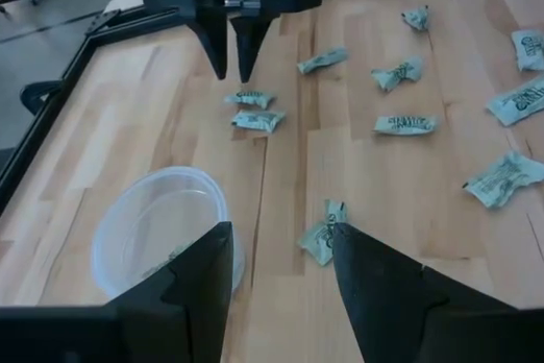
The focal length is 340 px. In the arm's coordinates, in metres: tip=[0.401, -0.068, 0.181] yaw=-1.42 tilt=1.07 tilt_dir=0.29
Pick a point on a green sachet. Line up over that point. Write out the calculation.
Green sachet: pixel (515, 171)
Spot straight below the gripper: (329, 357)
Offset right in the picture ≈ 0.163 m
Offset up in the picture ≈ 0.117 m
Picture right, in the arm's axes = (cos(yaw), sin(yaw)) = (cos(-1.42), sin(-1.42)) = (0.150, -0.989)
Picture up, in the arm's axes = (-sin(yaw), cos(yaw)) = (0.989, 0.150)
Move = offset right * picture right + offset up * picture up = 0.163 * (0.150, -0.989) + 0.117 * (0.989, 0.150) = (0.140, -0.144) m
New position = tip + move = (0.401, -0.068) + (0.140, -0.144) = (0.541, -0.212) m
Length of the move = sqrt(0.140^2 + (-0.144)^2) = 0.201 m
Lined up before the move (within 0.02 m)? 0.201 >= 0.02, so no
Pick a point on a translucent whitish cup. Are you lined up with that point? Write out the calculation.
Translucent whitish cup: pixel (170, 208)
Spot straight below the gripper: (329, 357)
Offset right in the picture ≈ -0.111 m
Offset up in the picture ≈ 0.107 m
Picture right, in the arm's axes = (cos(yaw), sin(yaw)) = (cos(-1.42), sin(-1.42)) = (0.150, -0.989)
Picture up, in the arm's axes = (-sin(yaw), cos(yaw)) = (0.989, 0.150)
Move = offset right * picture right + offset up * picture up = -0.111 * (0.150, -0.989) + 0.107 * (0.989, 0.150) = (0.089, 0.126) m
New position = tip + move = (0.401, -0.068) + (0.089, 0.126) = (0.490, 0.058) m
Length of the move = sqrt(0.089^2 + 0.126^2) = 0.154 m
Lined up (within 0.02 m)? 0.154 >= 0.02, so no
